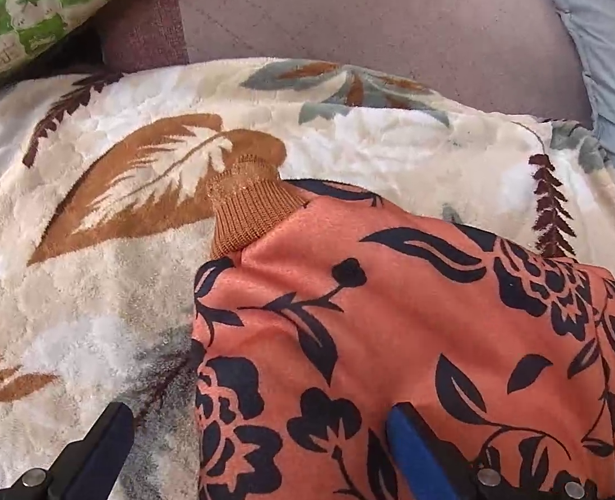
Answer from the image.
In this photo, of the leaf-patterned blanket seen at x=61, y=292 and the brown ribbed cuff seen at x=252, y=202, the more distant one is the leaf-patterned blanket.
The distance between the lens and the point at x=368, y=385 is 0.100 m.
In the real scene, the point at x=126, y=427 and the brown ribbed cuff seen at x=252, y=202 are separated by 0.088 m, point to point.
